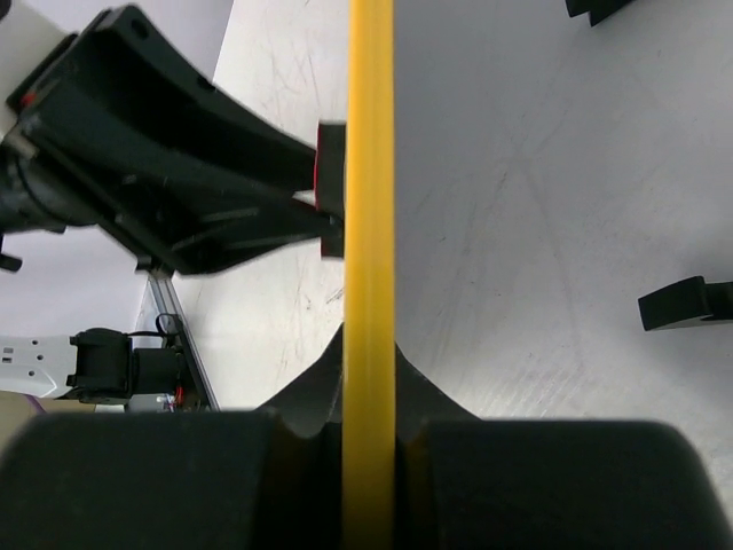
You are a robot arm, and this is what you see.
pixel (493, 24) vs pixel (165, 492) closest:
Pixel (165, 492).
camera-to-pixel (233, 178) distance:
18.9 cm.
estimated depth of pixel (220, 246):
22.2 cm.
nearest pick (pixel (236, 309), pixel (560, 272)):
Pixel (560, 272).
